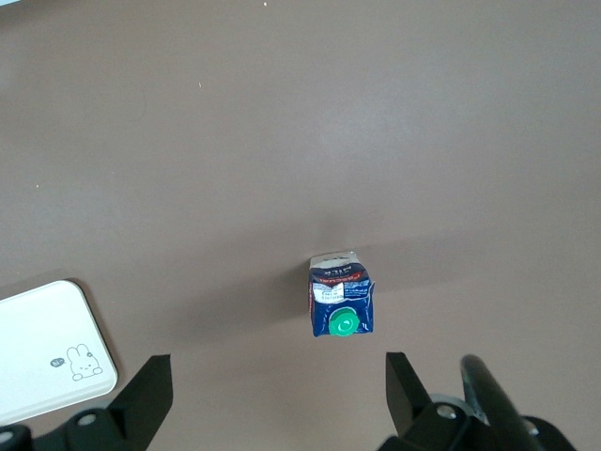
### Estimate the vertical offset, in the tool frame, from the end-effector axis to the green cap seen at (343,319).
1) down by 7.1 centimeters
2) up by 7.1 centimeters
1

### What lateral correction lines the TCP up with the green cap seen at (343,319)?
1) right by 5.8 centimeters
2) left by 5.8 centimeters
1

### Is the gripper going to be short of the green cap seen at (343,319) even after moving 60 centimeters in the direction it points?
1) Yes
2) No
2

